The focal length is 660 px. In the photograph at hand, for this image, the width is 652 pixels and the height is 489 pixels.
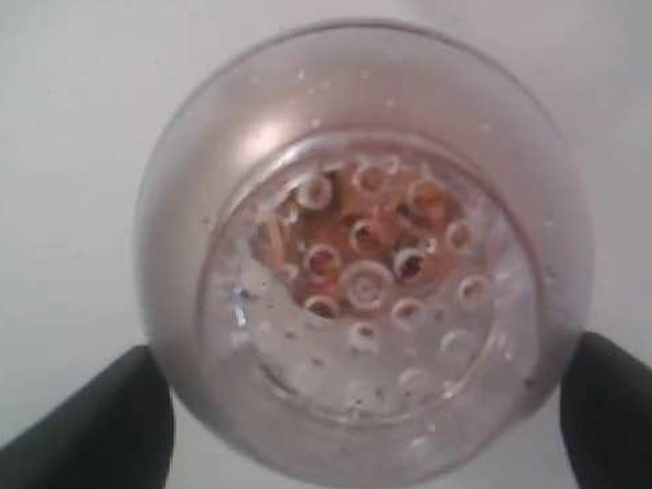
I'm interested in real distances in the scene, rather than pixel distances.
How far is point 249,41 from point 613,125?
0.157m

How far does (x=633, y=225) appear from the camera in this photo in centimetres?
28.1

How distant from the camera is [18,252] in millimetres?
293

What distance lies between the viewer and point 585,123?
277 mm

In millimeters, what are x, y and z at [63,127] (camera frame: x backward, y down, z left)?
(-286, -50, 111)

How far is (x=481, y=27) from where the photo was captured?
0.274 meters

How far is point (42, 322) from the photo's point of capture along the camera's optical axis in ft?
0.972

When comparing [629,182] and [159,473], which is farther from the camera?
[629,182]

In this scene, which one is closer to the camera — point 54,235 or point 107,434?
point 107,434

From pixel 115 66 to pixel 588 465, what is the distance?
0.248 m

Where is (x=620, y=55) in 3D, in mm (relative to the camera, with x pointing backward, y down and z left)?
(-273, -79, -123)

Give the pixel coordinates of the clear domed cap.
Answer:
[363, 274]

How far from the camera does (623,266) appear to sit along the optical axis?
0.284 meters

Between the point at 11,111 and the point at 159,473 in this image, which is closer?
the point at 159,473

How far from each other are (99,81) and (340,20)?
0.105 metres

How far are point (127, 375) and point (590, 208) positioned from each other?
9.07 inches

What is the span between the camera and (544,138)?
0.277 metres

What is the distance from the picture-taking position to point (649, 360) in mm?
288
